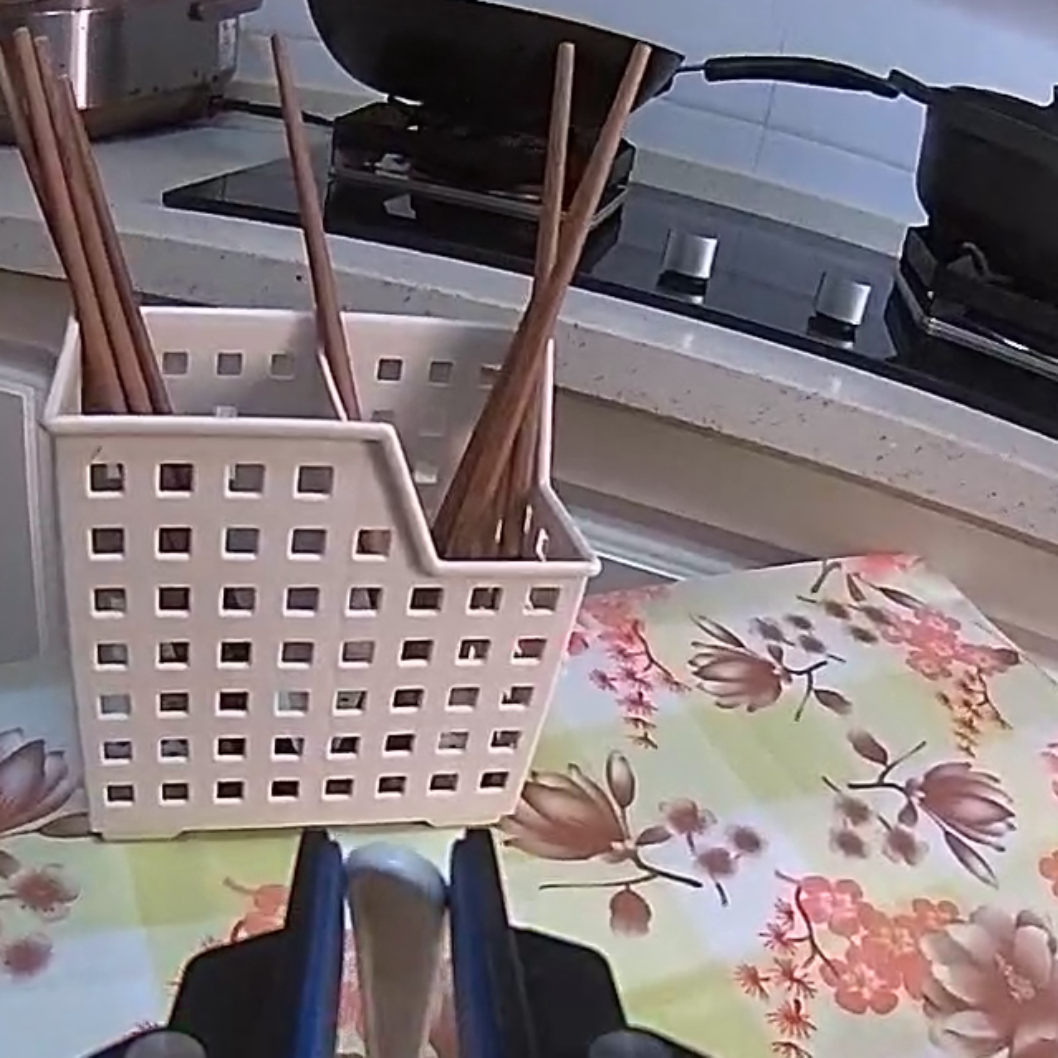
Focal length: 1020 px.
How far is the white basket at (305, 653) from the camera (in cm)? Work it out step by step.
Real size ~ 14.3 cm
Edge pixels: (64, 576), (593, 556)
Apparent size = sqrt((593 - 64)**2 + (576 - 556)**2) = 529 px
Distance = focal length * real size / apparent size = 1020 * 14.3 / 529 = 27.6 cm
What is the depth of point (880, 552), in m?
0.527
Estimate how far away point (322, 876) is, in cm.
11.2
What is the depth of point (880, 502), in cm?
51.6
